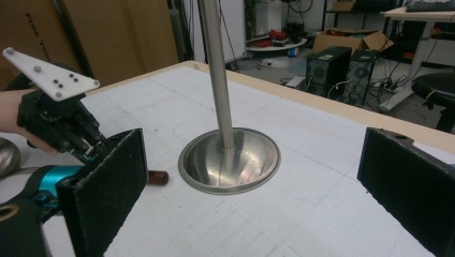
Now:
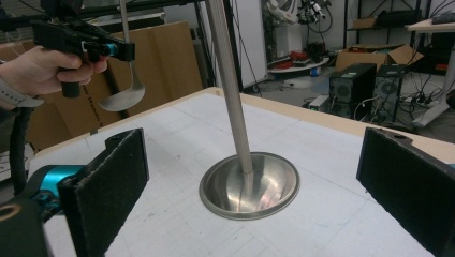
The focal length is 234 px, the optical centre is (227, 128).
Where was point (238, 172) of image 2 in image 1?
[219, 147]
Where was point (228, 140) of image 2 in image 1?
[207, 115]
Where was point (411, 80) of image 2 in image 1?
[381, 66]
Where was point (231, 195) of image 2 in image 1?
[211, 170]
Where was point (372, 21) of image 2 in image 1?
[351, 5]
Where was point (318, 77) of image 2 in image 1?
[295, 58]
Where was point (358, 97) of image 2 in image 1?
[333, 80]
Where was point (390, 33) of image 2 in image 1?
[366, 18]
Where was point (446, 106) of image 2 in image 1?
[410, 92]
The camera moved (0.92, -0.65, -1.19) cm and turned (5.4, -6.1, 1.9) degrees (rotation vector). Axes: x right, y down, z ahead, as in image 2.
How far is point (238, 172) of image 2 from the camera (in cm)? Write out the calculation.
Match in image 1: (219, 147)
Lens distortion: small
Without the rotation = (219, 147) rotated by (-5.4, 6.1, -1.9) degrees = (245, 169)
Shift in x = 245 − 238 = 7 px, too small to triangulate
Depth by eye ≈ 35.4 cm
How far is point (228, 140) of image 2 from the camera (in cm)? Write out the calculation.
Match in image 1: (207, 115)
Lens distortion: small
Without the rotation = (207, 115) rotated by (-5.4, 6.1, -1.9) degrees = (232, 137)
Shift in x = 232 − 228 = 4 px, too small to triangulate
Depth by eye ≈ 46.9 cm
